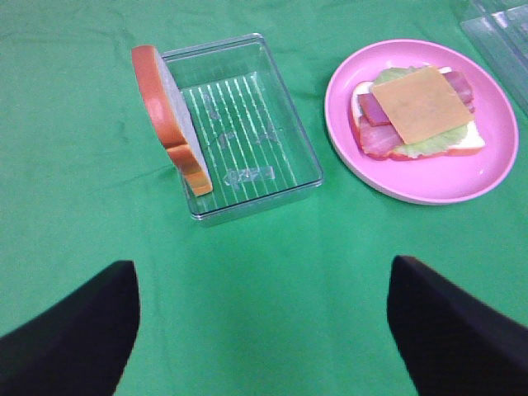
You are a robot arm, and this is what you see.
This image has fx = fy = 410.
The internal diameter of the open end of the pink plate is 20.0 centimetres.
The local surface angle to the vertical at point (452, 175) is 80°.
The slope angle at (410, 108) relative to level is 2°.
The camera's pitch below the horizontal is 68°.
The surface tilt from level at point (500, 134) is 52°.
